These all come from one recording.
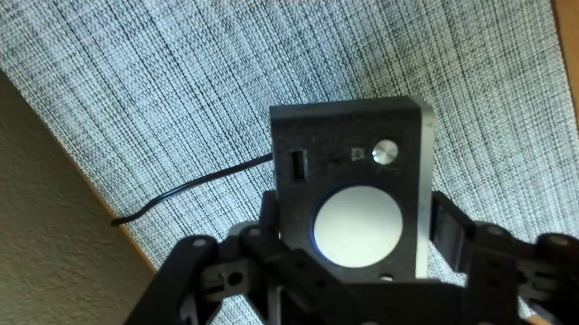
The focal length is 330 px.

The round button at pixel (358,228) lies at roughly 14.3cm from the camera.
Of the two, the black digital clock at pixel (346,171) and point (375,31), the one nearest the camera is the black digital clock at pixel (346,171).
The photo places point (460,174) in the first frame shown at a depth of 24.3cm.
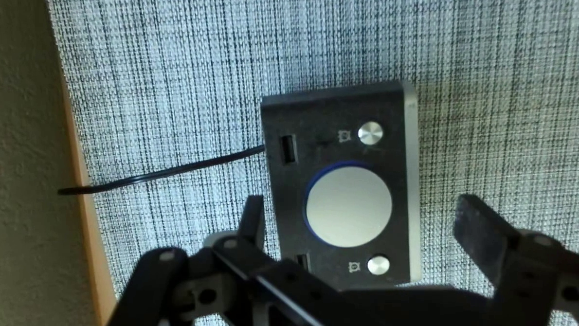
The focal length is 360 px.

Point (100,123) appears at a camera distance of 21.2cm.
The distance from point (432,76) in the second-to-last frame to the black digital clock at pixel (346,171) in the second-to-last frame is 12.5cm.
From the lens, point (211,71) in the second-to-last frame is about 21.2cm away.
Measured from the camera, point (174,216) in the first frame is 23.9cm away.
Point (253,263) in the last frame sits 10.3cm from the camera.
